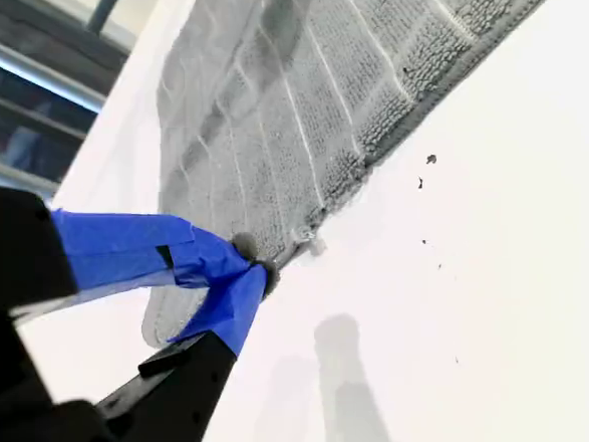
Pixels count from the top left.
The segment joining the towel near <302, 103> and point <474, 419> has a length of 6.1 inches.
Seen from the camera, the towel near <302, 103> lies at a depth of 8.6 inches.
The distance between the lens and point <327, 300> is 6.5 inches.
The actual distance between point <563, 306> and point <427, 248> is close to 1.6 inches.
Point <442, 83> and point <504, 301> are 3.0 inches apart.
The camera sees point <474, 419> at a depth of 4.4 inches.
